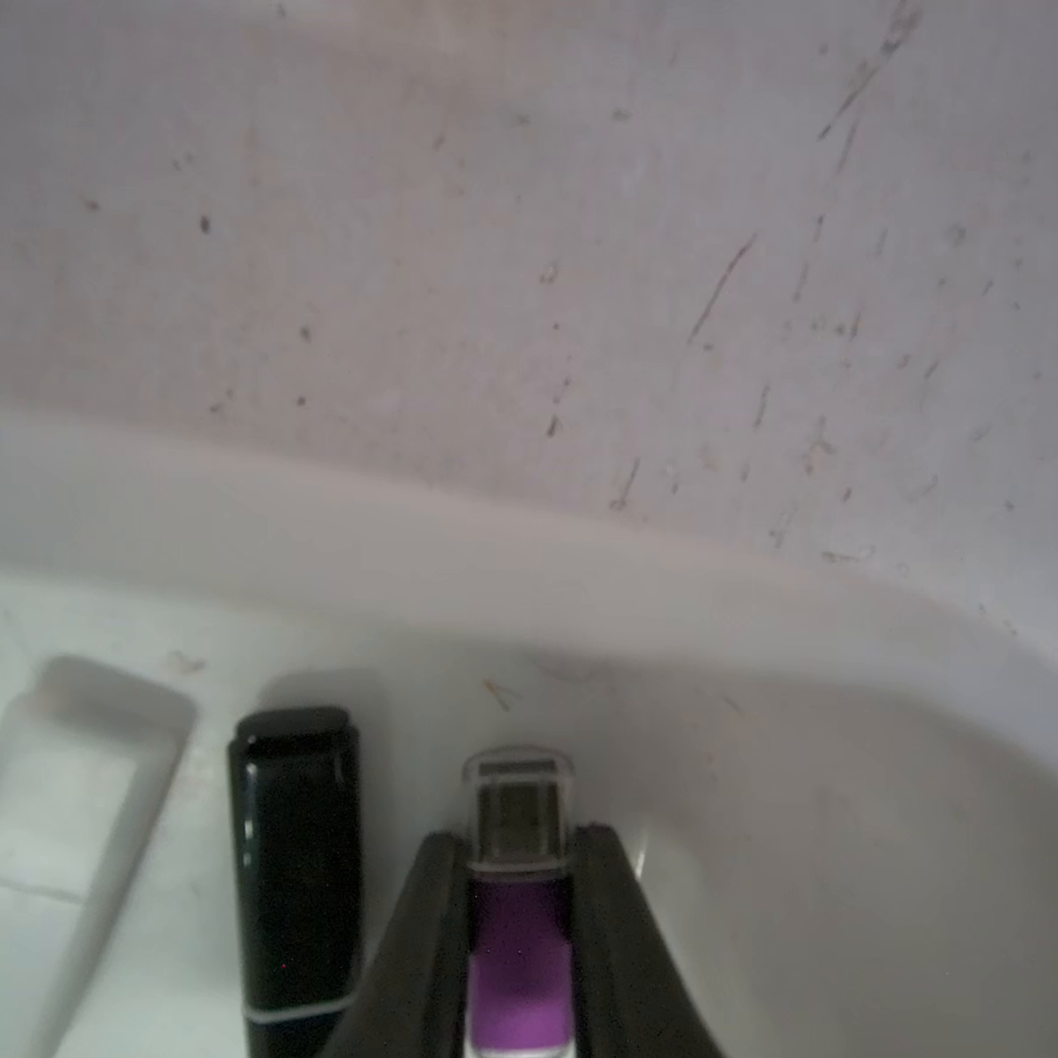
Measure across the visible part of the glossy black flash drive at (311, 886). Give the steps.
Real span ~ 1.7 cm
Edge pixels: (237, 889), (362, 885)
Span in the image = sqrt((362 - 237)**2 + (889 - 885)**2) = 125 px
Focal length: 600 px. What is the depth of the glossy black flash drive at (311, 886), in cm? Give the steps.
Distance from the camera = focal length * real span / span in the image = 600 * 1.7 / 125 = 8.2 cm
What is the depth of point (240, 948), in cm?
8.7
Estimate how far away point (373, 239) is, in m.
0.084
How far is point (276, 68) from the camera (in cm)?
7.9
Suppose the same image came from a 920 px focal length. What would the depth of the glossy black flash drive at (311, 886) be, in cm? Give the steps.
Distance from the camera = focal length * real span / span in the image = 920 * 1.7 / 125 = 12.5 cm
